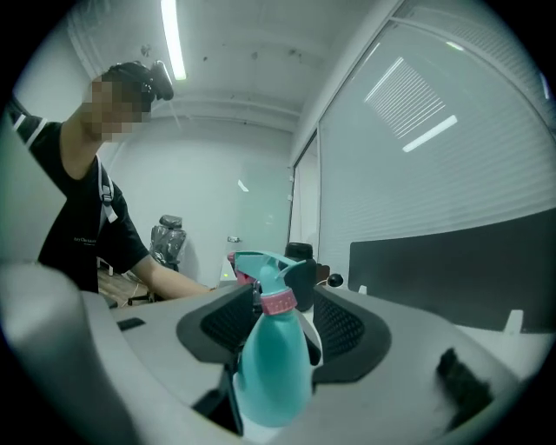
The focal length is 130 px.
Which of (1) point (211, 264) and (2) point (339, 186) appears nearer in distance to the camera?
(2) point (339, 186)

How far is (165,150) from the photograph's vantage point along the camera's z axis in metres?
1.802

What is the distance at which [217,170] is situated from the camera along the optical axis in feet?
6.507

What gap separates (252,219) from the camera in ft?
6.474

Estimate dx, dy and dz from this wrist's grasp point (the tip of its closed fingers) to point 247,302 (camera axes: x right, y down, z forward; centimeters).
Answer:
(-1.9, 1.1, -1.4)

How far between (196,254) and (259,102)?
2.961 m

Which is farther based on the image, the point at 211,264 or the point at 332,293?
the point at 211,264

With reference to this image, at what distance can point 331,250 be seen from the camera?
2.824 ft

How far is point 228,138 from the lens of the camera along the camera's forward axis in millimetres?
2137

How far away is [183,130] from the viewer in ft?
6.356

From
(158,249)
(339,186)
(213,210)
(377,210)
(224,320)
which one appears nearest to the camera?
(224,320)

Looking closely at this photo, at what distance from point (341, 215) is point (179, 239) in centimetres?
190.2

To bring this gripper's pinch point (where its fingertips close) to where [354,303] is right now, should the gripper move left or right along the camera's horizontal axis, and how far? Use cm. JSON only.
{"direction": "right", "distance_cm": 5.3}

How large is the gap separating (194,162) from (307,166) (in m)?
1.909

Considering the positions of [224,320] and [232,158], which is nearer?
[224,320]

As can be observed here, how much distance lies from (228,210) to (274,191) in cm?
78.3

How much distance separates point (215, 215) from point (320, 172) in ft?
5.176

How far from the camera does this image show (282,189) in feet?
7.062

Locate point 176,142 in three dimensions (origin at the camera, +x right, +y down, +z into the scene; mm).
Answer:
(-1942, -1485, 1875)

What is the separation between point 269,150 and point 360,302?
8.572ft

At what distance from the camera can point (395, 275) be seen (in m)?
0.344

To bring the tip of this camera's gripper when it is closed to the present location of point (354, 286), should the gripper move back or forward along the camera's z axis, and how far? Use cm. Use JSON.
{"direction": "forward", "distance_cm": 41.9}

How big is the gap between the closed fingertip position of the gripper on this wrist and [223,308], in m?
0.047

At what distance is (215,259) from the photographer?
1.776m

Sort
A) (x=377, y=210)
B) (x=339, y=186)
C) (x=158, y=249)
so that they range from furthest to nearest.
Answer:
(x=158, y=249) > (x=339, y=186) > (x=377, y=210)

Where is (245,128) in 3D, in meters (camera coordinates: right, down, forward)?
(-0.688, -1.880, 2.267)

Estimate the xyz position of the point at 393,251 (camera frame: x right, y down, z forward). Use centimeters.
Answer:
(40.4, 10.6, 37.0)
